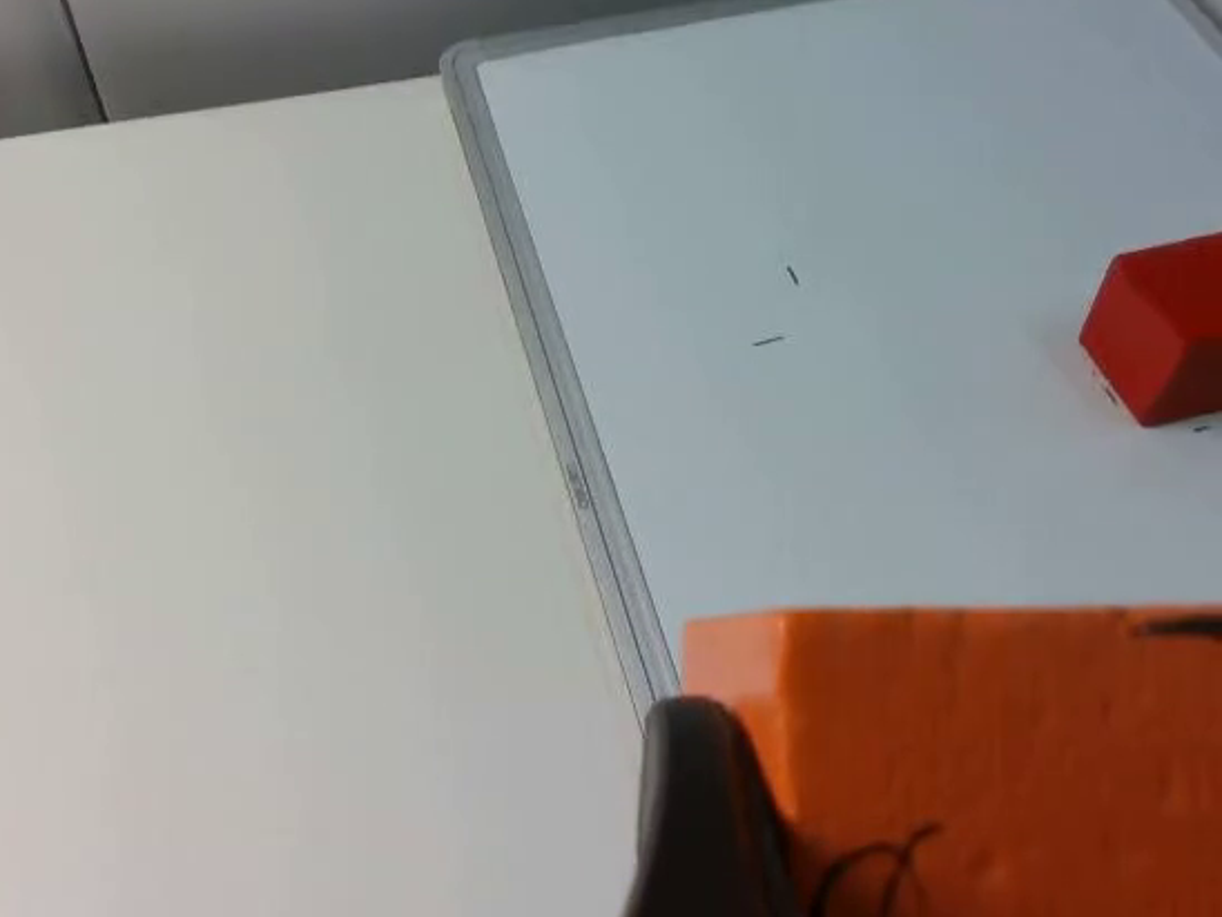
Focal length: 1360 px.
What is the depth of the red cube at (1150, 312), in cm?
52.4
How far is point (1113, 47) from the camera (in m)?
0.693
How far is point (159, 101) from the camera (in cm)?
75.1
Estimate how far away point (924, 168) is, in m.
0.641
